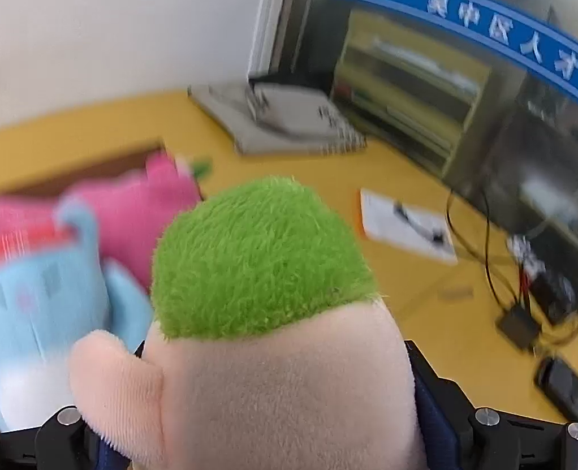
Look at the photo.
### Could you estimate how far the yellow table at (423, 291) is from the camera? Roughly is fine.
I'd estimate 18 inches.

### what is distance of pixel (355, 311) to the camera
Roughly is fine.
I'd estimate 3 inches.

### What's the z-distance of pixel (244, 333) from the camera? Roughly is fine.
Pixel (244, 333) sits about 3 inches away.

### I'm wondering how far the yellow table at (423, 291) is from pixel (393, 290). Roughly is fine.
Roughly 2 inches.

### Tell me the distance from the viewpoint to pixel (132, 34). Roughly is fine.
The depth is 26 inches.

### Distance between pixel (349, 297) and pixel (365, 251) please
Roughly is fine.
Just about 17 inches.

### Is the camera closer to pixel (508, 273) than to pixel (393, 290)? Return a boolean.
False

